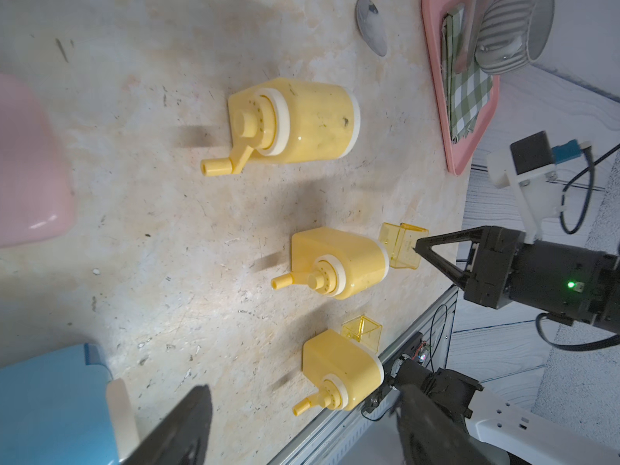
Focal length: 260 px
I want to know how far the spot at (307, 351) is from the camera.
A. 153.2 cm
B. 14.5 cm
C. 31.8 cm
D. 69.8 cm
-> C
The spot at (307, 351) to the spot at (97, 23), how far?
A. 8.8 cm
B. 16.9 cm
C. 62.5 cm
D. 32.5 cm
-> D
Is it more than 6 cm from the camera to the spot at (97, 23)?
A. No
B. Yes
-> B
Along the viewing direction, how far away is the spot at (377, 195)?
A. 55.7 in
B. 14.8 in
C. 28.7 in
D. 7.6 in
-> B
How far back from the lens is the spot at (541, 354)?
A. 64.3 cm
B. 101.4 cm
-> A
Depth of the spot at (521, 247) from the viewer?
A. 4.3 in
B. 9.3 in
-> B
